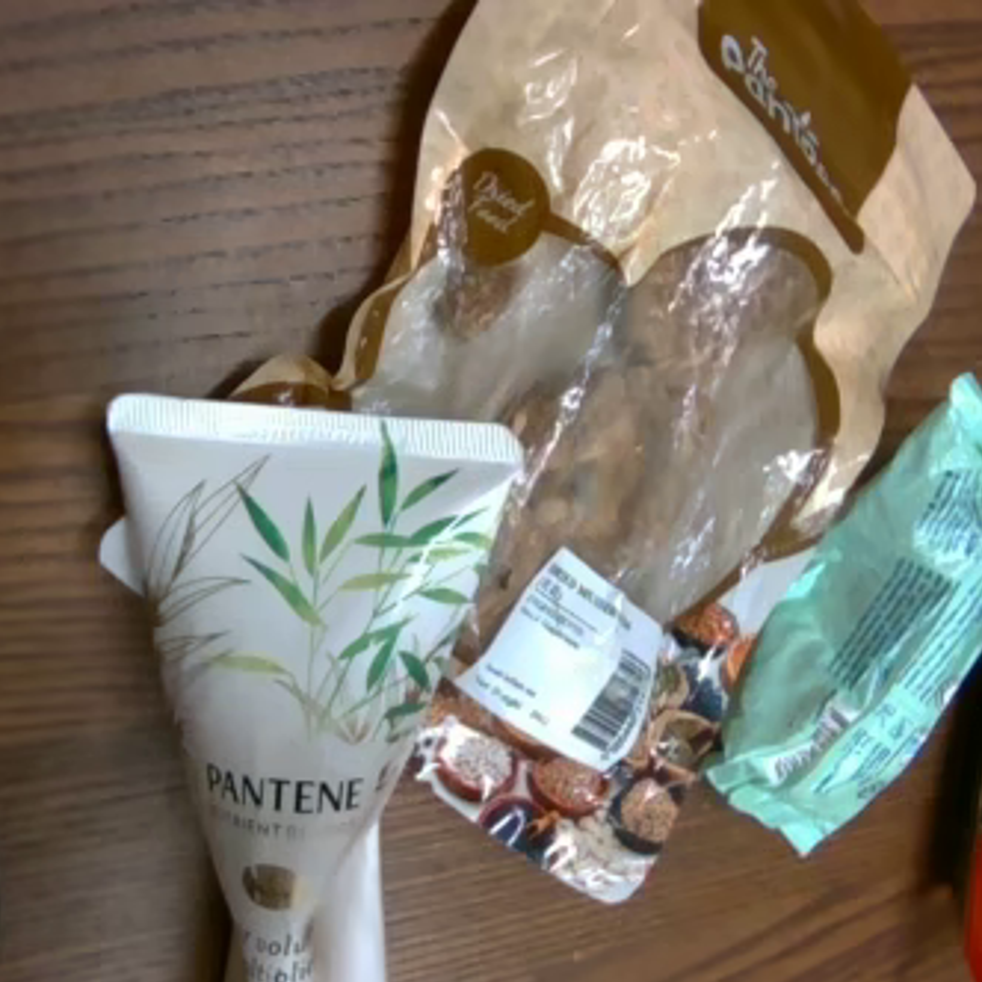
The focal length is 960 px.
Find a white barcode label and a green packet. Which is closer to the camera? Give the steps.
White barcode label: at (560, 675), depth ≈ 22.2 cm
Green packet: at (897, 604), depth ≈ 25.3 cm
Depths: 22.2 < 25.3
Answer: white barcode label
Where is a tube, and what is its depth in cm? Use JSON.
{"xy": [312, 516], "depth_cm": 18.5}
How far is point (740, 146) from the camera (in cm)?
22.2
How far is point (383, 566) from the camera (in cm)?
18.8
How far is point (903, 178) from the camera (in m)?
0.25
